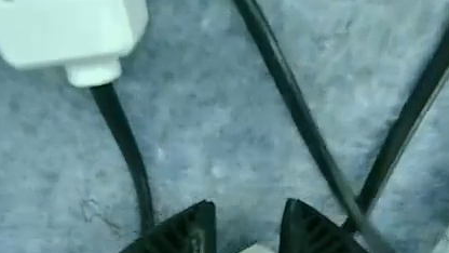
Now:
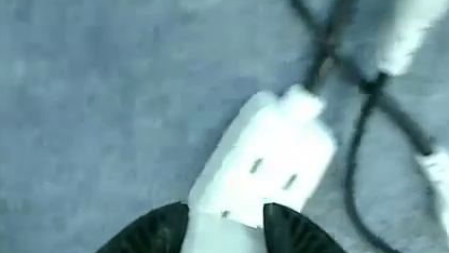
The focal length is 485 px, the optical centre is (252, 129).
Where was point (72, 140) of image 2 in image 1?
out of view
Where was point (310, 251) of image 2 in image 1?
on the gripper
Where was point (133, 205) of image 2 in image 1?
out of view
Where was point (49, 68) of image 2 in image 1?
[53, 248]
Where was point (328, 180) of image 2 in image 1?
out of view
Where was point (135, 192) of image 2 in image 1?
out of view
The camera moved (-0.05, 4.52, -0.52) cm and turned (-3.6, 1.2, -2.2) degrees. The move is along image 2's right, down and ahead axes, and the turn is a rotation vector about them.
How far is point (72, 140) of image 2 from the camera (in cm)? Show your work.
Match in image 1: out of view, so can't triangulate
Depth ≈ 17.4 cm
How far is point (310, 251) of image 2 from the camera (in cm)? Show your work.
Match in image 1: it moves with the camera, so can't triangulate
Depth ≈ 10.9 cm
